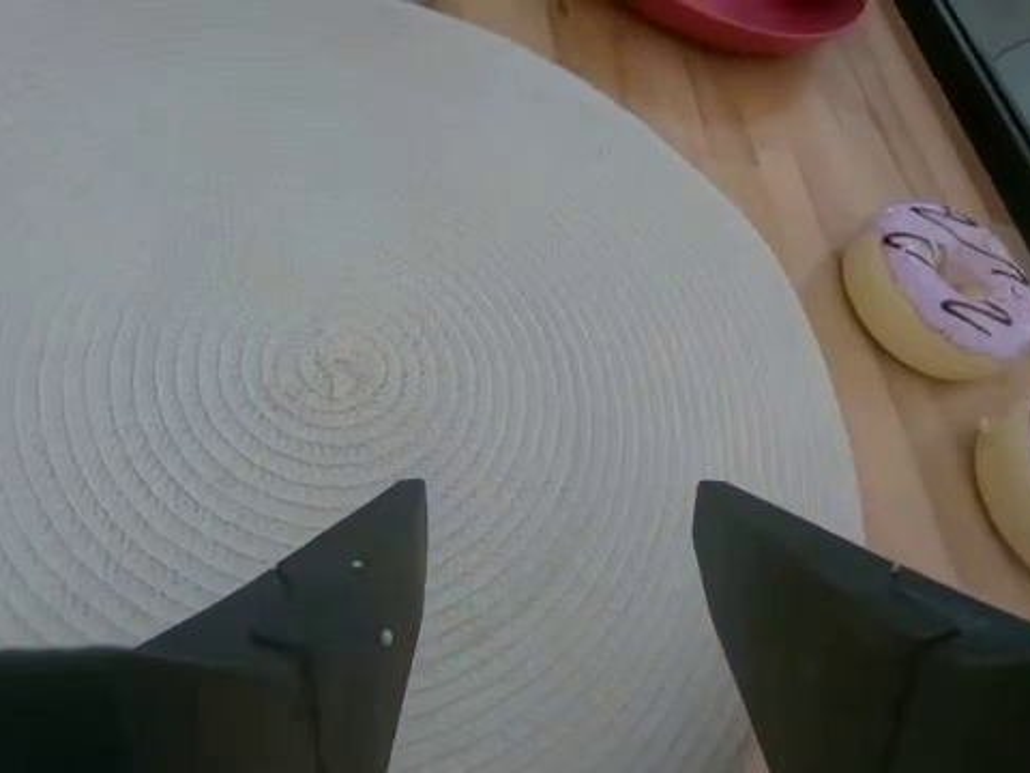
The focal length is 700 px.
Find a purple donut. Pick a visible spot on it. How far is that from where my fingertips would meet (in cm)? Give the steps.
Where the fingertips would meet: pixel (574, 512), depth ≈ 10.9 cm
Purple donut: pixel (962, 280), depth ≈ 28.8 cm
Forward = object depth - fingertip depth = 28.8 - 10.9 = 17.9 cm
Right of the fingertips ≈ 17.9 cm
Down from the fingertips ≈ -6.6 cm
Total distance = sqrt(forward^2 + right^2 + down^2) = sqrt(17.9^2 + 17.9^2 + (-6.6)^2) = 26.2 cm
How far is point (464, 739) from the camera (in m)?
0.176
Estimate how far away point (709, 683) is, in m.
0.200
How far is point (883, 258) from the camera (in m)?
0.277
